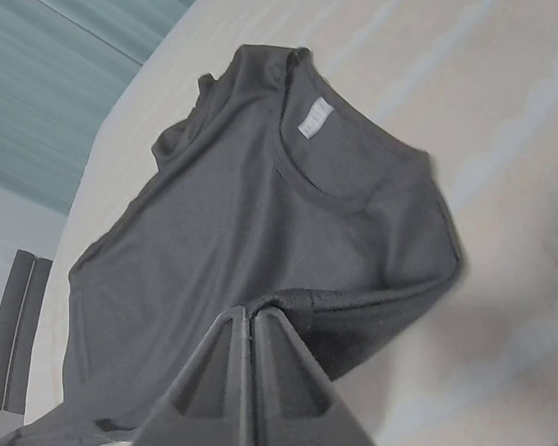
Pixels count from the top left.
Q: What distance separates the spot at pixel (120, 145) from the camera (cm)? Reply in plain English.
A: Around 66.6 centimetres.
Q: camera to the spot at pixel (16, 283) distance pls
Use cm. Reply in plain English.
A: Approximately 159.4 centimetres.
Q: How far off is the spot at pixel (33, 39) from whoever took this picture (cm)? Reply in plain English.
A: 96.7 centimetres.
